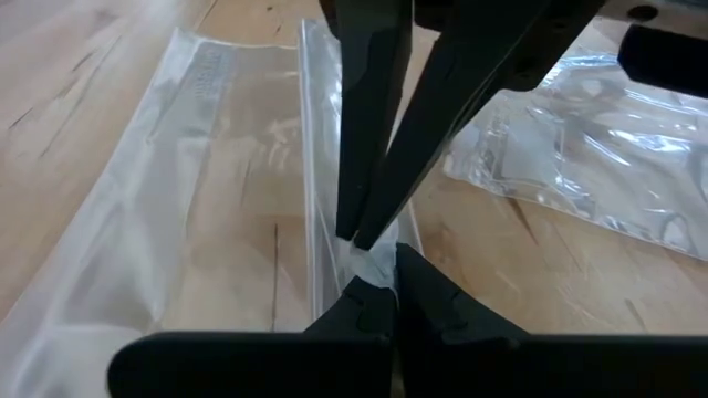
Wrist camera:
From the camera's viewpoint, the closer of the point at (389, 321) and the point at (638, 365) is the point at (638, 365).
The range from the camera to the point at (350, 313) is 6cm.
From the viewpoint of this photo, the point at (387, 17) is 8cm away.
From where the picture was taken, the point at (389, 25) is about 8cm away.
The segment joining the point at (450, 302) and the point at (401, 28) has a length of 6cm.
